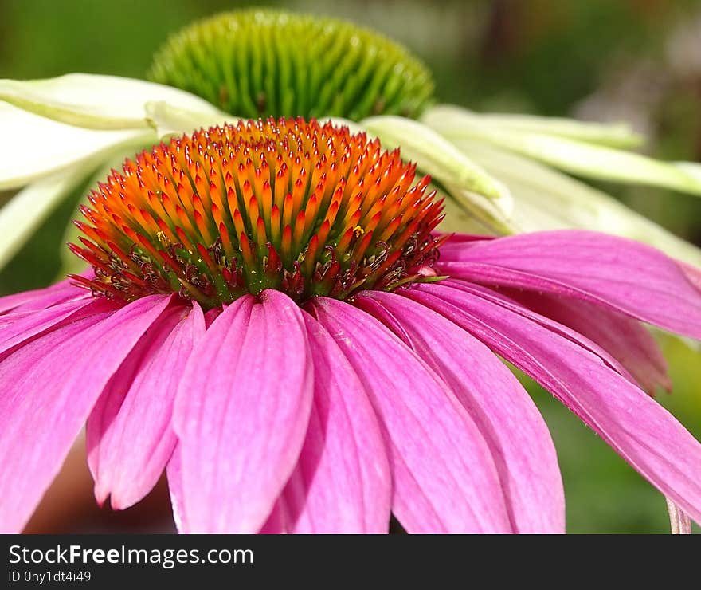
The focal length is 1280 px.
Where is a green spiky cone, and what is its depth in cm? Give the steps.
Position in the image: (294, 67)
Edge pixels: (155, 55), (432, 81)
Apparent size = sqrt((432 - 155)^2 + (81 - 55)^2) = 278 px
Physical size ≈ 3.4 cm
Distance from the camera = focal length * physical size / apparent size = 1280 * 3.4 / 278 = 15.7 cm
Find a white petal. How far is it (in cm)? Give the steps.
Position in the image: (534, 125)
Edge pixels: (424, 114), (643, 138)
Apparent size = sqrt((643 - 424)^2 + (138 - 114)^2) = 220 px
Physical size ≈ 2.6 cm
Distance from the camera = focal length * physical size / apparent size = 1280 * 2.6 / 220 = 15.1 cm
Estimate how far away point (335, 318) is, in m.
0.108
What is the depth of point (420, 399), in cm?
9.9
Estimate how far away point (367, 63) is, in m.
0.155
